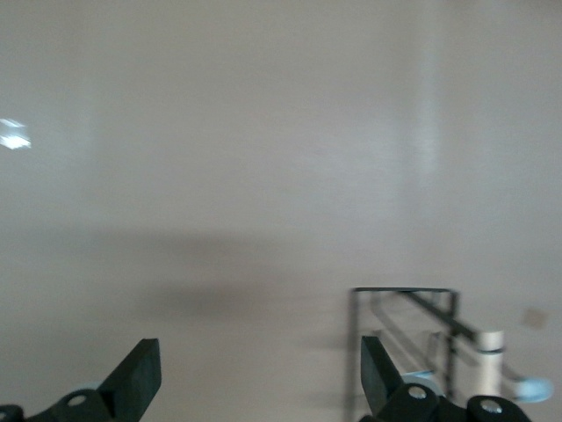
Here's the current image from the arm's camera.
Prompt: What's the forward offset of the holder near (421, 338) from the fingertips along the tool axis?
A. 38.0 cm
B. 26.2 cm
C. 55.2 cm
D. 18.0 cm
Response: B. 26.2 cm

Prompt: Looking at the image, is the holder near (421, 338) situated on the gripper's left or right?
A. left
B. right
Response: B. right

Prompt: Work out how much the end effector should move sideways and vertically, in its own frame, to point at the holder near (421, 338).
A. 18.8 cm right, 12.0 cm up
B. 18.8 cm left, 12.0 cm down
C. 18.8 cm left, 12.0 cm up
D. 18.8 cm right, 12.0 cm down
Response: D. 18.8 cm right, 12.0 cm down

